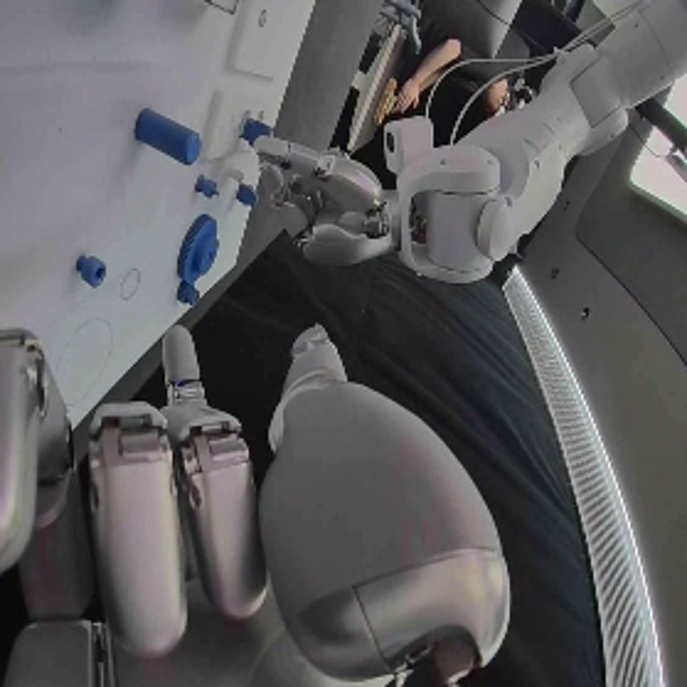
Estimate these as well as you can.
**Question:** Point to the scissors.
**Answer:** Not in this picture

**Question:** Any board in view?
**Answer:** Yes

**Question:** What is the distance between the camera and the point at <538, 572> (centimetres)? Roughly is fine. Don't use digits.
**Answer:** Ninety-eight centimetres

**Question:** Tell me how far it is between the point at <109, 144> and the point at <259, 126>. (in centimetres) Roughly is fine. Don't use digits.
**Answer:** Eighteen centimetres

